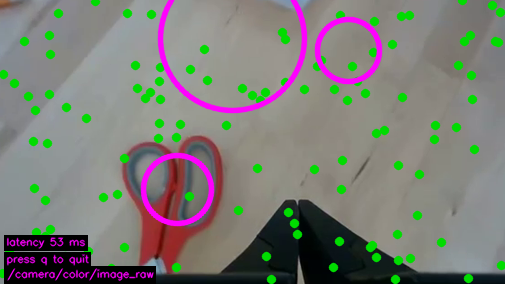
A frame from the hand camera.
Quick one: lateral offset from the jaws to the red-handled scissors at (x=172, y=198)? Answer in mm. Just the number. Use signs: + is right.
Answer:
-84
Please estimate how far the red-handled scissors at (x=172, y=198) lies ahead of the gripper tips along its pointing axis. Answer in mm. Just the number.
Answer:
106
